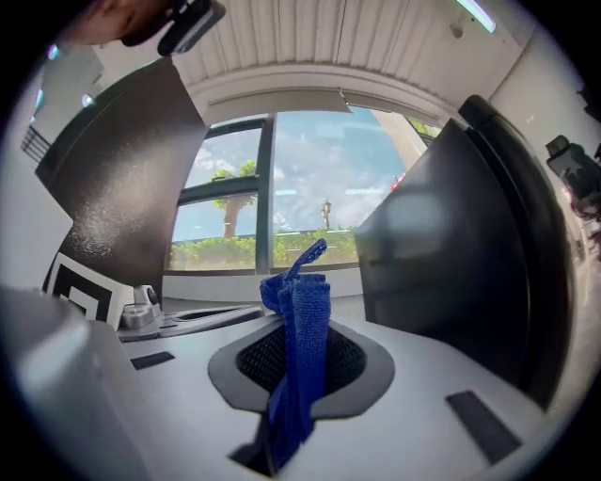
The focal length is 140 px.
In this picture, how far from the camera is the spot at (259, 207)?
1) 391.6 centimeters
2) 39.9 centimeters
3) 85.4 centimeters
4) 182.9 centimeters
3)
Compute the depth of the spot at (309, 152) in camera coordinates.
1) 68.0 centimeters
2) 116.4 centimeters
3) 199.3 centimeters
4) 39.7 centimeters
2)
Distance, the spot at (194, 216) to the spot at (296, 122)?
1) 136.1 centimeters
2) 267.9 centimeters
1)
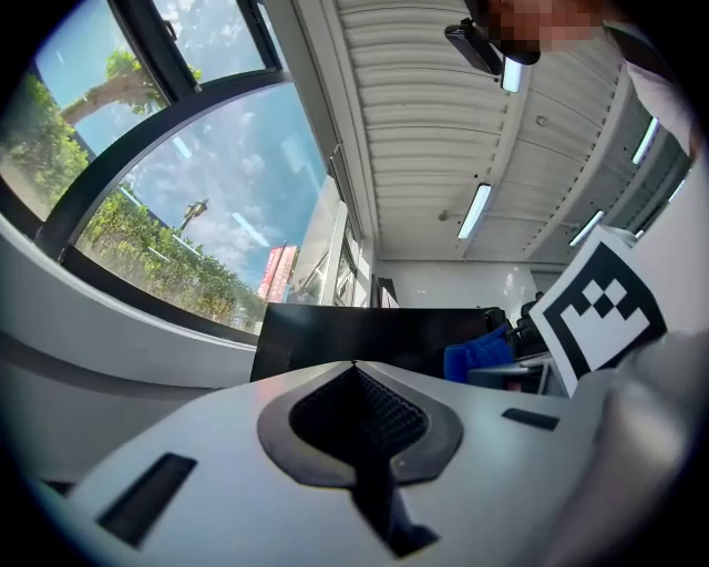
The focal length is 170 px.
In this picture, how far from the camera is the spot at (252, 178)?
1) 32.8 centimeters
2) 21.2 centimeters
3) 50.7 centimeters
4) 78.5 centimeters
4)
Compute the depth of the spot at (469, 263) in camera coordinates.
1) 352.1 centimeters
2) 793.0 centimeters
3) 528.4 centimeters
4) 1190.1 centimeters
1)
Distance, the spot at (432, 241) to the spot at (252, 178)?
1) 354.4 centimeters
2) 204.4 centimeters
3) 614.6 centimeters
1)
